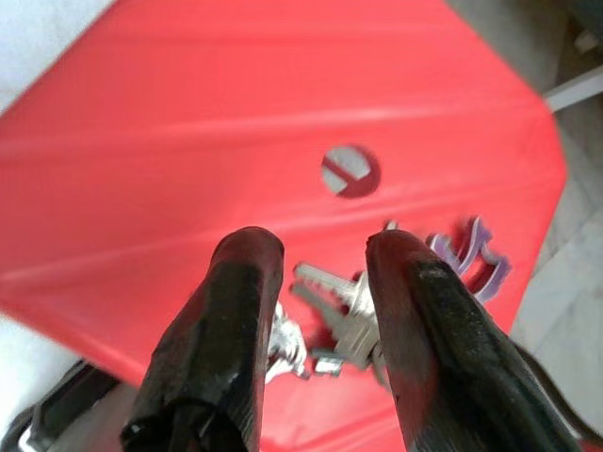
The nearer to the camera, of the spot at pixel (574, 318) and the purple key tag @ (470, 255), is the purple key tag @ (470, 255).
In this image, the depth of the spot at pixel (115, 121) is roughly 151 millimetres.
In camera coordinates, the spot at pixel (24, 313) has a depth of 136 millimetres.
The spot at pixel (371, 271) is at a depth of 100 millimetres.
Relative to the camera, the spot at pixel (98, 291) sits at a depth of 143 millimetres.
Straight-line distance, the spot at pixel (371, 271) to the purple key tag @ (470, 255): 117 millimetres.
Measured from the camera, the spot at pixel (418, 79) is 196 millimetres away.
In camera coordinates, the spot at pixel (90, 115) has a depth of 149 millimetres.
